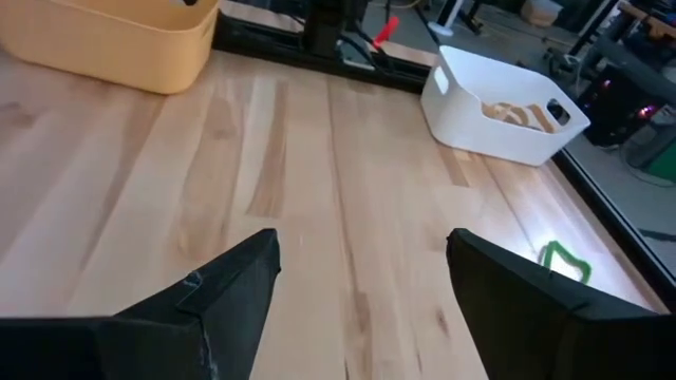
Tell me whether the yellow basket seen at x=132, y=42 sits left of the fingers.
yes

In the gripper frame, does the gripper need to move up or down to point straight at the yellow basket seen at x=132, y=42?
up

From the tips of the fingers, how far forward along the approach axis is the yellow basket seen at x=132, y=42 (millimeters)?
about 252 millimeters

